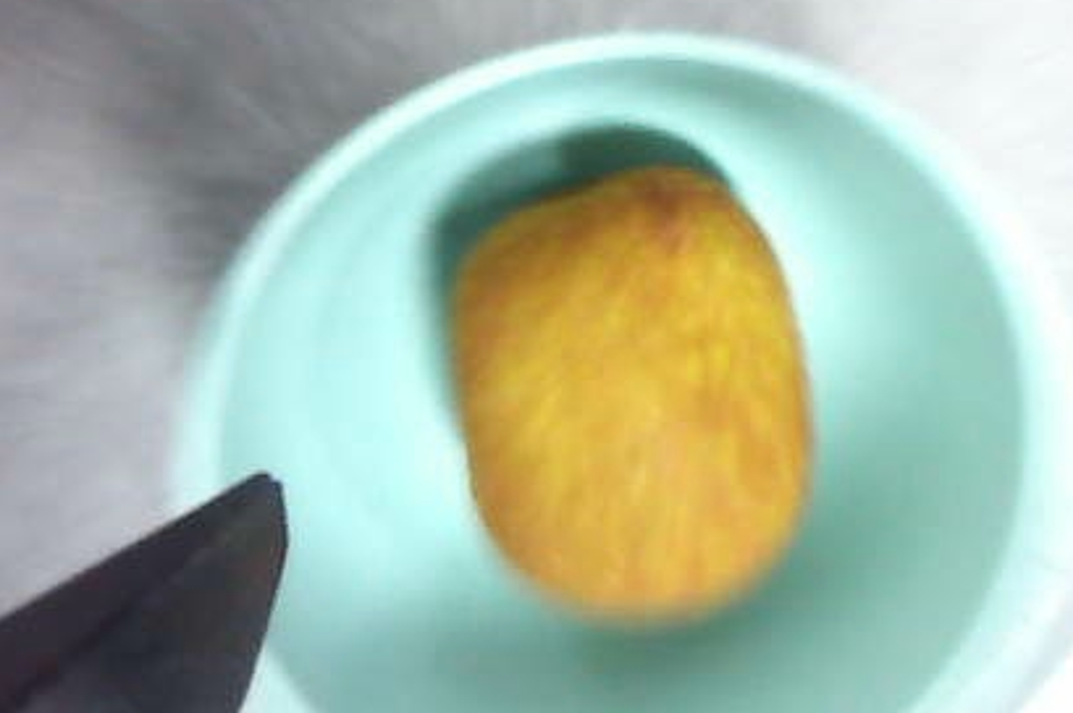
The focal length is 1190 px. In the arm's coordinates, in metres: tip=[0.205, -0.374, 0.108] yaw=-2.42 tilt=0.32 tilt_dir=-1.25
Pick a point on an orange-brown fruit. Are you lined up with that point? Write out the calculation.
Orange-brown fruit: pixel (633, 384)
Where the gripper would land: (672, 402)
Offset right in the image ≈ -0.005 m
Offset up in the image ≈ 0.003 m
Image right, in the arm's axes = (cos(yaw), sin(yaw)) = (cos(-2.42), sin(-2.42)) = (-0.751, -0.661)
Image up, in the arm's axes = (-sin(yaw), cos(yaw)) = (0.661, -0.751)
Move = offset right × image right + offset up × image up = -0.005 × (-0.751, -0.661) + 0.003 × (0.661, -0.751) = (0.006, 0.001) m
Goal = tip + move = (0.205, -0.374) + (0.006, 0.001) = (0.211, -0.373) m
Distance to move = √(0.006² + 0.001²) = 0.006 m
Lined up (within 0.02 m)? 0.006 < 0.02, so yes
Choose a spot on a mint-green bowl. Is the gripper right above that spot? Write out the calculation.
Mint-green bowl: pixel (951, 368)
Where the gripper would land: (672, 402)
Offset right in the image ≈ 0.045 m
Offset up in the image ≈ 0.002 m
Image right, in the arm's axes = (cos(yaw), sin(yaw)) = (cos(-2.42), sin(-2.42)) = (-0.751, -0.661)
Image up, in the arm's axes = (-sin(yaw), cos(yaw)) = (0.661, -0.751)
Move = offset right × image right + offset up × image up = 0.045 × (-0.751, -0.661) + 0.002 × (0.661, -0.751) = (-0.032, -0.031) m
Goal = tip + move = (0.205, -0.374) + (-0.032, -0.031) = (0.173, -0.405) m
Distance to move = √((-0.032)² + (-0.031)²) = 0.045 m
Lined up (within 0.02 m)? 0.045 ≥ 0.02, so no
